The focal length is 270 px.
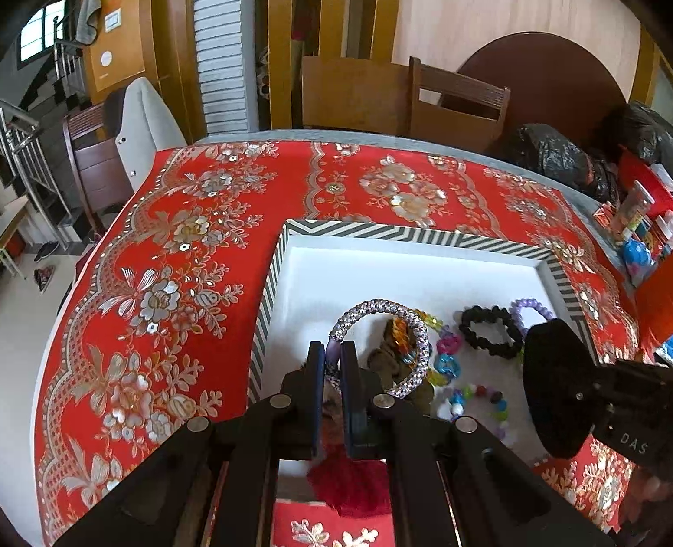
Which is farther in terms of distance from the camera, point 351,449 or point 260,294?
point 260,294

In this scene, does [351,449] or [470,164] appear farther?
[470,164]

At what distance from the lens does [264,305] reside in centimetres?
18.9

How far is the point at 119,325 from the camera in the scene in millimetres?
199

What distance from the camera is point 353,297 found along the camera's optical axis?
0.784 ft

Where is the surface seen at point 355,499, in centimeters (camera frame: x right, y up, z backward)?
(1.0, -11.4, -9.9)

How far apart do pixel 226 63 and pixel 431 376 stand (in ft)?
3.524

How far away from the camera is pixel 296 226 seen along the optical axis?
0.818 ft

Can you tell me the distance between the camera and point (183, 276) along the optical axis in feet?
0.797

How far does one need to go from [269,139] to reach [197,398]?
45.3 cm

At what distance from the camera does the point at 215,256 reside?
26.2 centimetres

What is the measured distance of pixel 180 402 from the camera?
0.167 meters

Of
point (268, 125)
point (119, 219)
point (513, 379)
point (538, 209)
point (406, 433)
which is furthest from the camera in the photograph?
point (268, 125)

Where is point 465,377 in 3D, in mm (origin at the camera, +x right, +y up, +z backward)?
(110, -87, -194)

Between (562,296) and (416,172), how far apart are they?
0.291m

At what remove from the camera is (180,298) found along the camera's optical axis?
226mm

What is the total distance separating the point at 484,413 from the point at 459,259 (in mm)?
167

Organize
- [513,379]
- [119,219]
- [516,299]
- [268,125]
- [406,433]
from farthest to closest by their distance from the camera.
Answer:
1. [268,125]
2. [119,219]
3. [516,299]
4. [513,379]
5. [406,433]

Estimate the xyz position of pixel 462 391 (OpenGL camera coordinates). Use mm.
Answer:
(102, -95, -183)

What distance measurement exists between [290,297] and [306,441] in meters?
0.172

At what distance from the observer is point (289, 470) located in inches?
5.70

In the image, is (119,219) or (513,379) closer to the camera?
(513,379)

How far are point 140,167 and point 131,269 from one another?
2.062 ft
